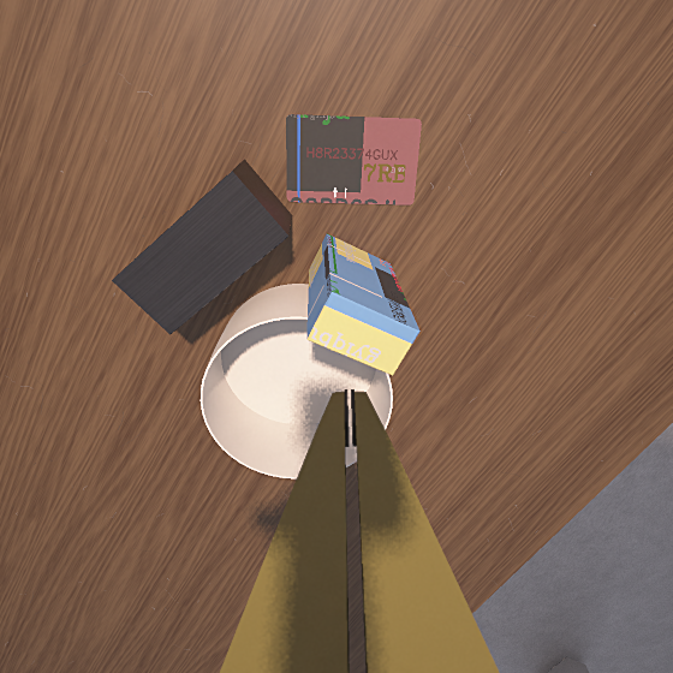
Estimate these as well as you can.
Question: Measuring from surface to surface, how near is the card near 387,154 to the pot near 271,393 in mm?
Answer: Approximately 58 mm

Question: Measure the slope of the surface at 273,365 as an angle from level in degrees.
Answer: Approximately 0 degrees

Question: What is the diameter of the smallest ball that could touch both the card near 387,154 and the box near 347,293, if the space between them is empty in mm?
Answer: Approximately 21 mm

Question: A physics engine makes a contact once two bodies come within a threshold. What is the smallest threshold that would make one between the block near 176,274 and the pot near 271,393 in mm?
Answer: Approximately 23 mm

